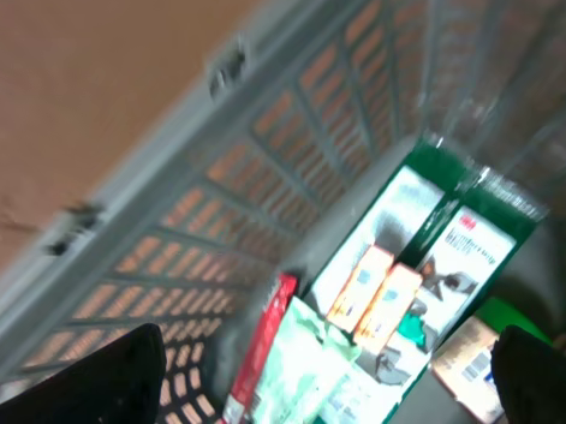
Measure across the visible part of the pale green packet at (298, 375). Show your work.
True span: about 6.5 cm
Edge pixels: (268, 354), (327, 396)
Span in pixels = sqrt((327 - 268)^2 + (396 - 354)^2) = 72 px
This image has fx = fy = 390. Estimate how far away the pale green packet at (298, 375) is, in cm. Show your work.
Depth = focal length * true span / span in pixels = 390 * 6.5 / 72 = 35.2 cm
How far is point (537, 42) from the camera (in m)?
0.224
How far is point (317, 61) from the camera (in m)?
0.210
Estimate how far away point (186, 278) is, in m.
0.275
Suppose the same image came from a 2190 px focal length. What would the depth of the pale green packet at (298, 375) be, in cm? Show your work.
Depth = focal length * true span / span in pixels = 2190 * 6.5 / 72 = 197.7 cm
